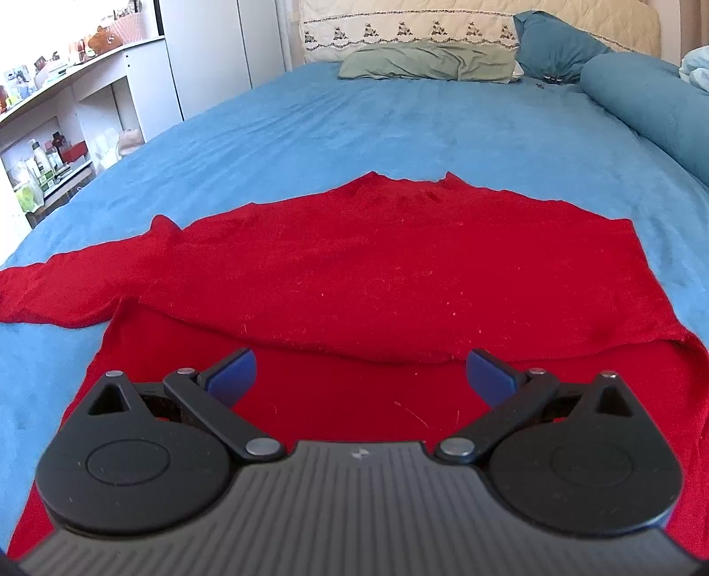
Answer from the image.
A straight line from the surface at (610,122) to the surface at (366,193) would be 30.1 in long.
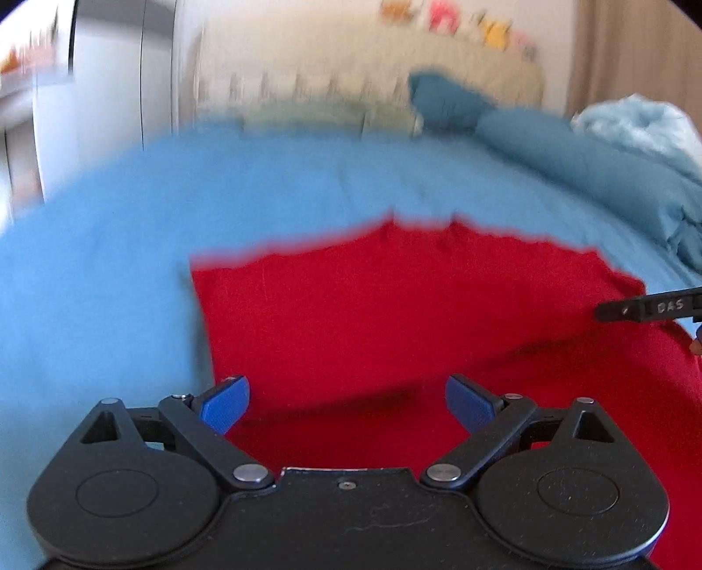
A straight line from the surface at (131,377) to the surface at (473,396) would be 6.4 in long.
